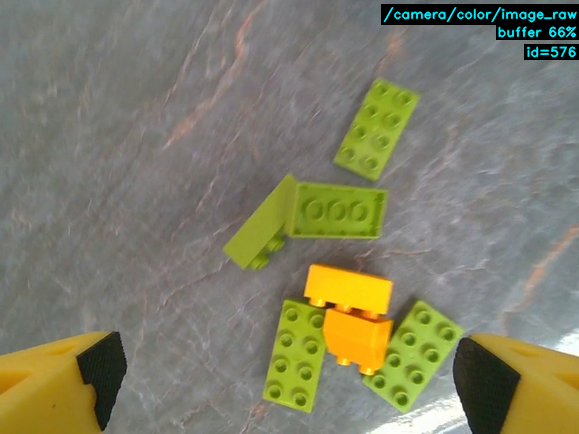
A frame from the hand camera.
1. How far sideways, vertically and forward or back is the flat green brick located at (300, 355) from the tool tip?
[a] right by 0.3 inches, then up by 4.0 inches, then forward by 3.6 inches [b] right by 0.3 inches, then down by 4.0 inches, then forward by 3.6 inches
[b] right by 0.3 inches, then down by 4.0 inches, then forward by 3.6 inches
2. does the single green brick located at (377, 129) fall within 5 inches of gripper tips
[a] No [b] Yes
[a] No
